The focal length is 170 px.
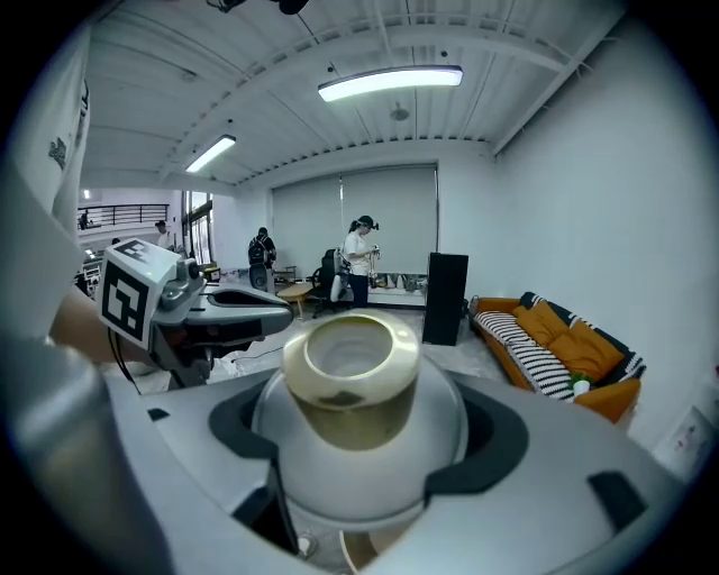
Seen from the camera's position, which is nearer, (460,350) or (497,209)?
(460,350)

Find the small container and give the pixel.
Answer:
(351, 386)

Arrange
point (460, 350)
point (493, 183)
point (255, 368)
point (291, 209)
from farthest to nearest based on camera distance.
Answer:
point (291, 209), point (493, 183), point (460, 350), point (255, 368)

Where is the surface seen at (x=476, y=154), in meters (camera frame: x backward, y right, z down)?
(-2.107, 1.938, -2.251)

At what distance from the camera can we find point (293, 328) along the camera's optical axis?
8.116 feet

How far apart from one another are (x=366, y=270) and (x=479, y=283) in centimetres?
200.6

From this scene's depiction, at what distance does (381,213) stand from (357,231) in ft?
3.813

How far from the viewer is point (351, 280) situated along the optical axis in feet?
7.258

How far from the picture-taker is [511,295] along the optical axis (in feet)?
6.769

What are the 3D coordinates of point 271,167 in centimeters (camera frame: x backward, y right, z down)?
(-297.4, -197.4, -259.0)

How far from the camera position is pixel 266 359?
169.8 cm

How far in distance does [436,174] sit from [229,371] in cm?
415.3

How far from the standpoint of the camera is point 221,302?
0.153 m

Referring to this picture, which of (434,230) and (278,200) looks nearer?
(434,230)

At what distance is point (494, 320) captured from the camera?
160.5cm

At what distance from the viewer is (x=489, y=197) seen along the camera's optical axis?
7.342 feet

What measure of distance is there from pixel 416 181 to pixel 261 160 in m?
3.005

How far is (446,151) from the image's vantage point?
88.29 inches
